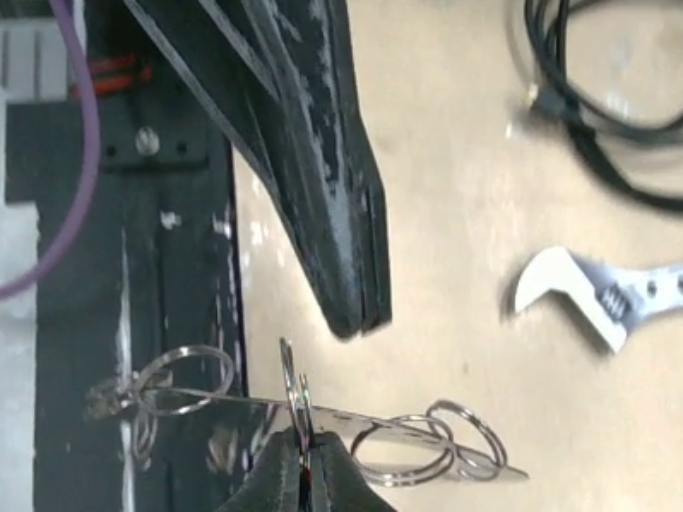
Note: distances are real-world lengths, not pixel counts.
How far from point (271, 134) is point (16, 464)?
322 mm

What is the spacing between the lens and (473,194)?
1.497ft

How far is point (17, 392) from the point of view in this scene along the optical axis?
1.259 feet

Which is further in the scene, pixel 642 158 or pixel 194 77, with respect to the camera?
pixel 642 158

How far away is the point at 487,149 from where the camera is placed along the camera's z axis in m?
0.467

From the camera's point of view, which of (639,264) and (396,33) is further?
(396,33)

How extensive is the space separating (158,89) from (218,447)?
0.700 feet

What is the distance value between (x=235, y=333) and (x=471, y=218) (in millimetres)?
157

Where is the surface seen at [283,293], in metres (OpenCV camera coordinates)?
(-0.034, 0.022, 0.423)

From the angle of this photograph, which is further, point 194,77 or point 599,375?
point 599,375

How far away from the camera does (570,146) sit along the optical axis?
1.554ft

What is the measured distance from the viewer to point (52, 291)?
1.323 ft

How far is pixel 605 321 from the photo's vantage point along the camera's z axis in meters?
0.422

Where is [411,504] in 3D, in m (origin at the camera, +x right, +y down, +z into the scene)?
(0.037, 0.133, 0.393)

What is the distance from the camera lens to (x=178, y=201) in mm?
431

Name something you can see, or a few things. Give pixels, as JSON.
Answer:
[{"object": "keyring", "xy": [449, 452]}]

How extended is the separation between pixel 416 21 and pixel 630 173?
16.7 centimetres

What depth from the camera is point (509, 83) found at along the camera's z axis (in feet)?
1.588
